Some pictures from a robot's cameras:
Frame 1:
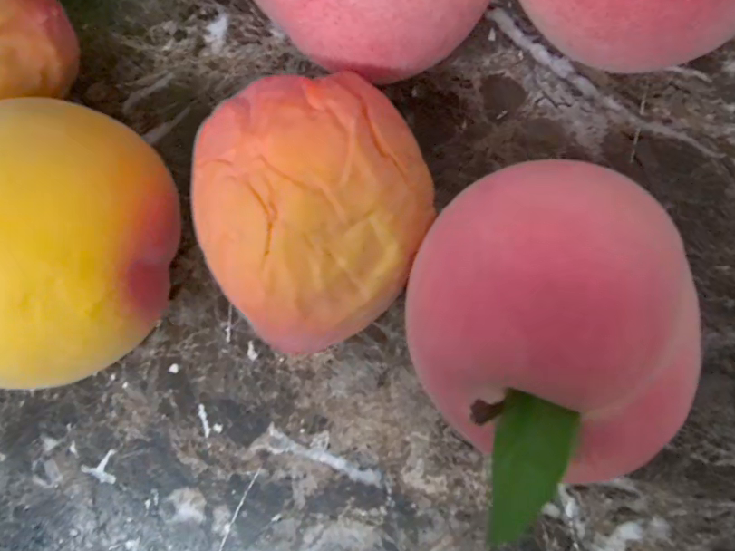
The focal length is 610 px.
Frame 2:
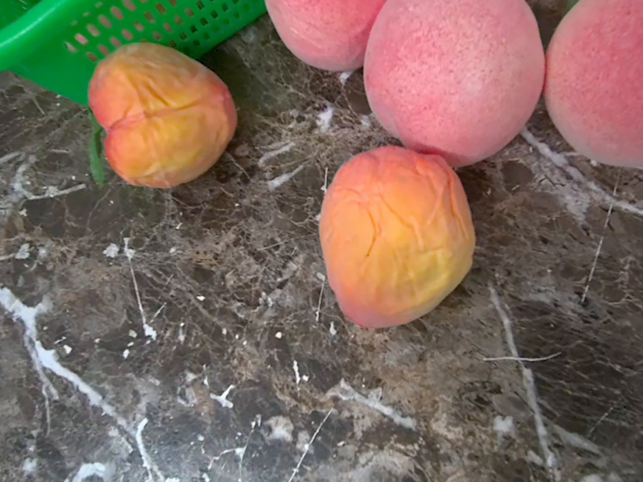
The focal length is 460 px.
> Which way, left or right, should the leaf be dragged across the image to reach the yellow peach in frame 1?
left
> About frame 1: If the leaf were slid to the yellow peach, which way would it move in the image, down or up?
up
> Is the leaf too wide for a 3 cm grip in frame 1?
No
